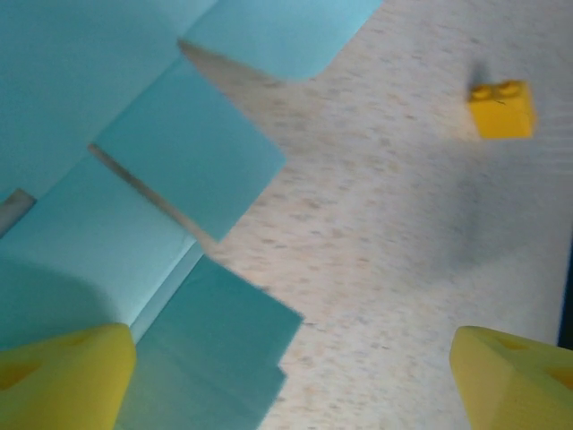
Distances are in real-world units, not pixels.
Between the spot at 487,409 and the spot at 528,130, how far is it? 21.7 cm
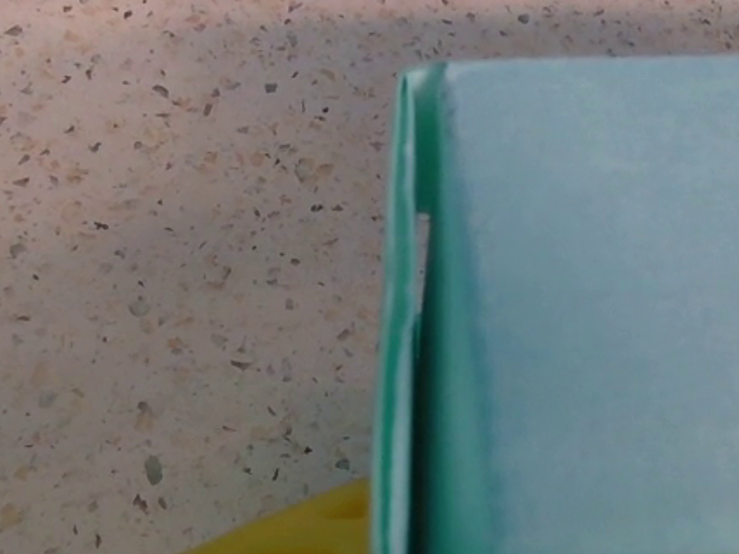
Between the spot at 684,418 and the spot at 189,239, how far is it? 12.8 cm
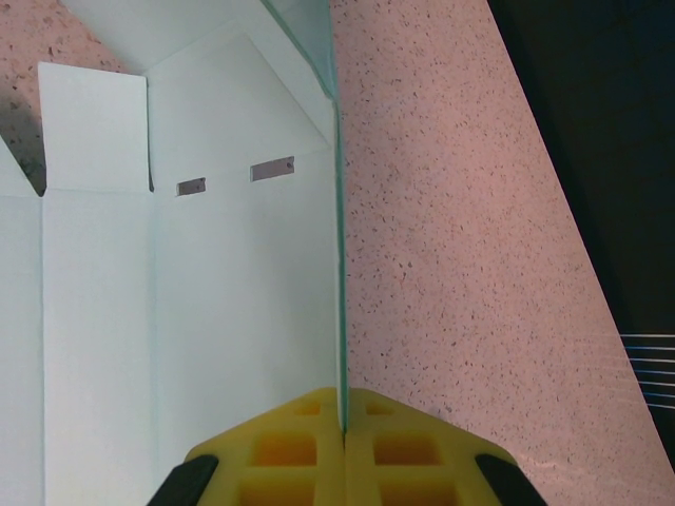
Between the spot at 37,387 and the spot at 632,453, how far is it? 57.8 cm
